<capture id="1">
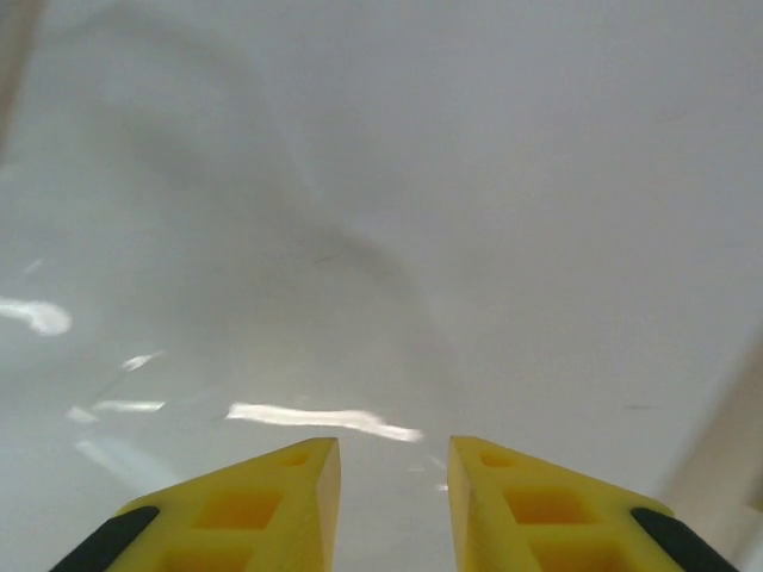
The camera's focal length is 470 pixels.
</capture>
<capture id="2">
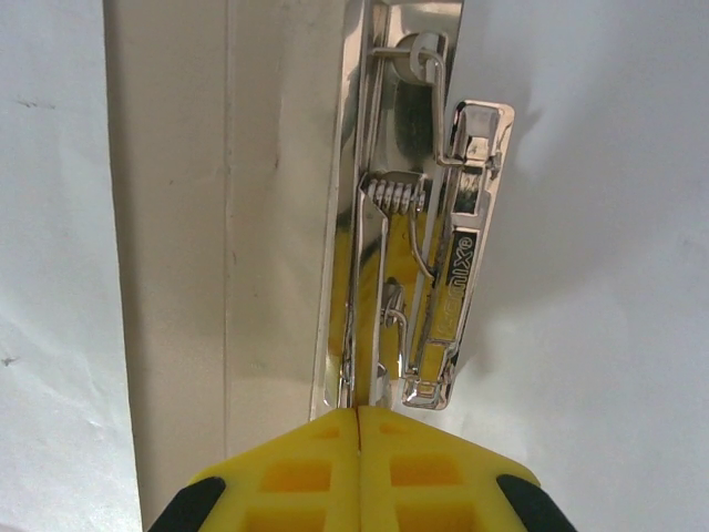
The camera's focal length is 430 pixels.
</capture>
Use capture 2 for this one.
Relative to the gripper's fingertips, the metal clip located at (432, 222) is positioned 14 millimeters right, 44 millimeters up and 10 millimeters forward.
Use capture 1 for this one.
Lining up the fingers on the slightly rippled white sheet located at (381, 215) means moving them 3 millimeters left and 37 millimeters up.
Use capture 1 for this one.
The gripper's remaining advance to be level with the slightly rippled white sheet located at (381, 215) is 45 millimeters.
